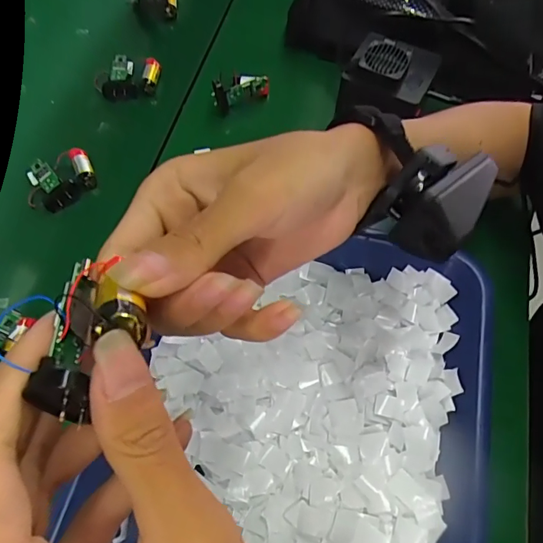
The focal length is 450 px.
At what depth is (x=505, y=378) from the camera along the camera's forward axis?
1.093ft

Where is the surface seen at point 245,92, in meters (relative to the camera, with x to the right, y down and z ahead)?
(-0.025, -0.177, 0.443)

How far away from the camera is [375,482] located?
0.289m

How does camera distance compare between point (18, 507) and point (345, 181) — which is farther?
point (345, 181)

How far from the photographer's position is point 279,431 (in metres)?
0.305

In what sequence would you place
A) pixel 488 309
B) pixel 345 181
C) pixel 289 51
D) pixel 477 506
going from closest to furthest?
pixel 345 181 → pixel 477 506 → pixel 488 309 → pixel 289 51

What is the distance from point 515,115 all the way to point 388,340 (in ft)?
0.621

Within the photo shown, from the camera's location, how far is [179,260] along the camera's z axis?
0.497 ft

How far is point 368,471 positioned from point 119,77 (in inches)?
16.46

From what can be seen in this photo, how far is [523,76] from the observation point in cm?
44.1

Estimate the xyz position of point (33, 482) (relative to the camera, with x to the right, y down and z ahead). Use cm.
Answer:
(-6.7, 6.0, 12.7)

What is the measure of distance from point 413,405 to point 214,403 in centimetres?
14.0

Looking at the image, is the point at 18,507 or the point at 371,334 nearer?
the point at 18,507

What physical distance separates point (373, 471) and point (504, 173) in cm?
22.9

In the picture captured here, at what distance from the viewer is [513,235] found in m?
0.411

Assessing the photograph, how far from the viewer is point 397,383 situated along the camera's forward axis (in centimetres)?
32.1

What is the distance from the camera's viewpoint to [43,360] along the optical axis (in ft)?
0.433

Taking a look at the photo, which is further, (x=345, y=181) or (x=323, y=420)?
(x=323, y=420)

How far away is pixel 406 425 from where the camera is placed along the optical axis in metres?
0.309

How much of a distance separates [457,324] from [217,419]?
18.8 cm

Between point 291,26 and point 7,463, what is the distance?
482mm

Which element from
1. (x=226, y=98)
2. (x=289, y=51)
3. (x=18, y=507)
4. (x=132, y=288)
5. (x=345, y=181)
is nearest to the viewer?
(x=18, y=507)

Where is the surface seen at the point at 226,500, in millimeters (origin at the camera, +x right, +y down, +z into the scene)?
(-29, 146, 288)
